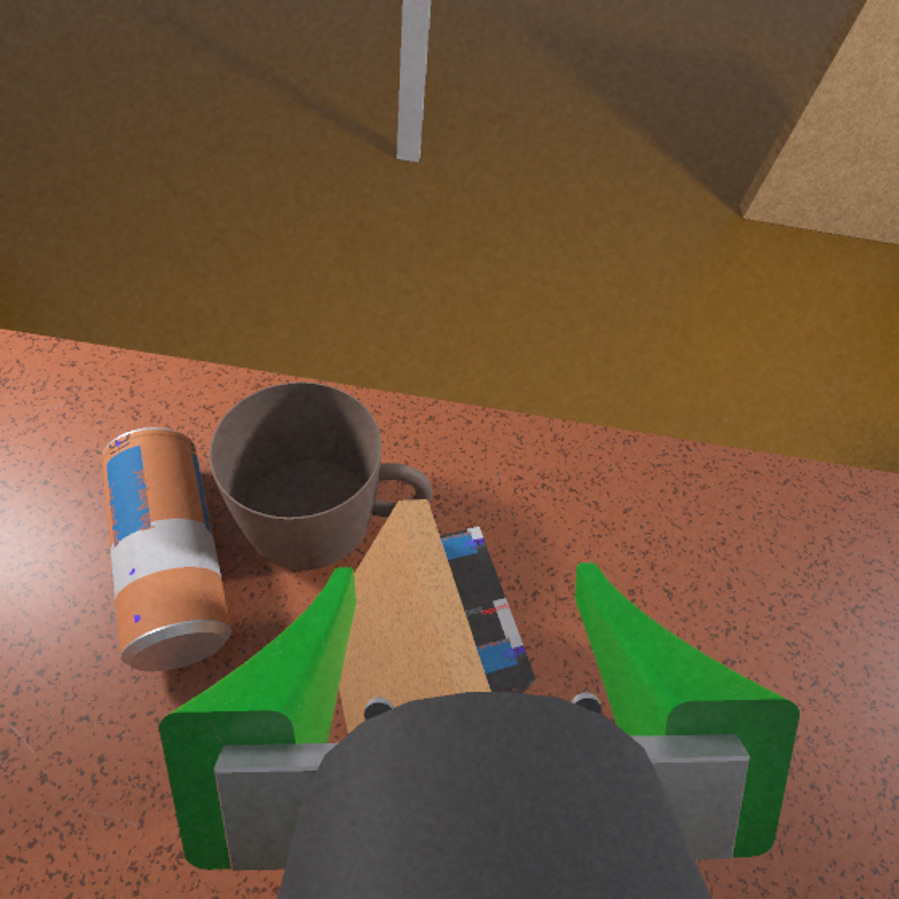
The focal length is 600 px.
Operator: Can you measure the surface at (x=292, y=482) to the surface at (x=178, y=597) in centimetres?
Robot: roughly 11.8 centimetres
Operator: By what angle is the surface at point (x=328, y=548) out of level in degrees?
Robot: roughly 85°
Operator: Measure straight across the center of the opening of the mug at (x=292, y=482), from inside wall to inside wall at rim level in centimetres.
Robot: roughly 9.1 centimetres
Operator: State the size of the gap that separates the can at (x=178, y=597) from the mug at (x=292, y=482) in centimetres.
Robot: roughly 1.4 centimetres
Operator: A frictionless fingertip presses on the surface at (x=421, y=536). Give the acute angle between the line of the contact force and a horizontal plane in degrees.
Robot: roughly 73°
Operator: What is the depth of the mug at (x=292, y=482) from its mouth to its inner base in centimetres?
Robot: roughly 7.4 centimetres
